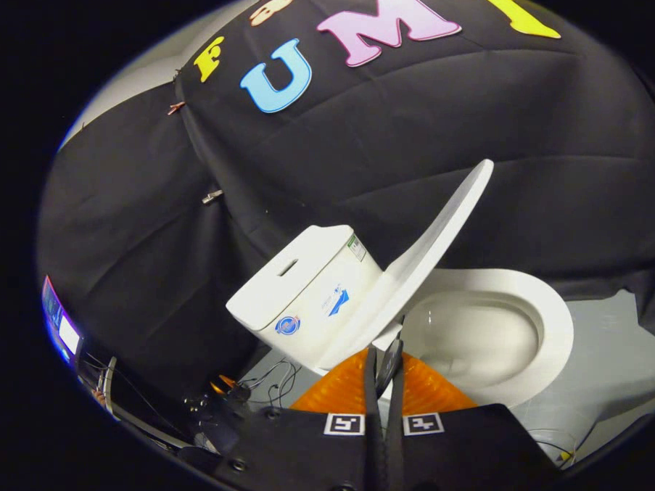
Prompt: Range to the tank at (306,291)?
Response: Approximately 19.1 inches.

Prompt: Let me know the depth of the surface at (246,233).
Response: Approximately 48.0 inches.

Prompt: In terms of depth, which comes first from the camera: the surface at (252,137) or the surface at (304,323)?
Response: The surface at (304,323).

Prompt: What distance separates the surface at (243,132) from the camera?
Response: Approximately 35.6 inches.

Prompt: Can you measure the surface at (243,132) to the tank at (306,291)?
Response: Approximately 34.3 inches.

